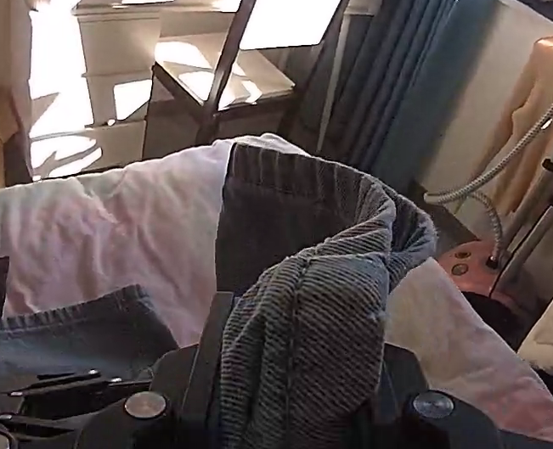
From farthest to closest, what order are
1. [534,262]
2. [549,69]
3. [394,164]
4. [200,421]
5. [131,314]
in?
[394,164] > [534,262] > [549,69] > [131,314] > [200,421]

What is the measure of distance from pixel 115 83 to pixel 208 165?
0.730 m

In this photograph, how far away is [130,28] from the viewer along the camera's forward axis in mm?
1205

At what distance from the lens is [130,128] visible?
4.709 ft

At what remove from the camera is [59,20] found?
1084mm

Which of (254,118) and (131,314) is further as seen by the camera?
(254,118)

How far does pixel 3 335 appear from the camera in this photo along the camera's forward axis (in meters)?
0.453

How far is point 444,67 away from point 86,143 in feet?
3.785

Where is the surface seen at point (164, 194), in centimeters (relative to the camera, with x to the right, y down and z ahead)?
(-14.1, -3.6, 64.6)

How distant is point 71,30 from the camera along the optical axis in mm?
1119

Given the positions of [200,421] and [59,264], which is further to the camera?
[59,264]

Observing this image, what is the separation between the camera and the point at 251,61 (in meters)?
1.558

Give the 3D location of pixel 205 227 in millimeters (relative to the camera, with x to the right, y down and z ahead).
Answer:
(-85, 4, 623)

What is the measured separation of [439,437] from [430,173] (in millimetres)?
1877

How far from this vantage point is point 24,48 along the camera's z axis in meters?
1.168

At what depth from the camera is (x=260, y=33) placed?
1.214m

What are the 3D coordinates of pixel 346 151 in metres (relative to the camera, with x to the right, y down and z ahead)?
(0.270, -0.280, 1.994)

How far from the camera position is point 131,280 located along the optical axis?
0.550 meters

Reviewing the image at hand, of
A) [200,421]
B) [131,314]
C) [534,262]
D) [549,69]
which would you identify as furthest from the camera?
[534,262]

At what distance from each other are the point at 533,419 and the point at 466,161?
1.283m

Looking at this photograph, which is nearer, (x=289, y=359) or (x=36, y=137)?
(x=289, y=359)

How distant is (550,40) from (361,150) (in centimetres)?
84.9

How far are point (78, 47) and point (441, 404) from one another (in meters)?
1.277
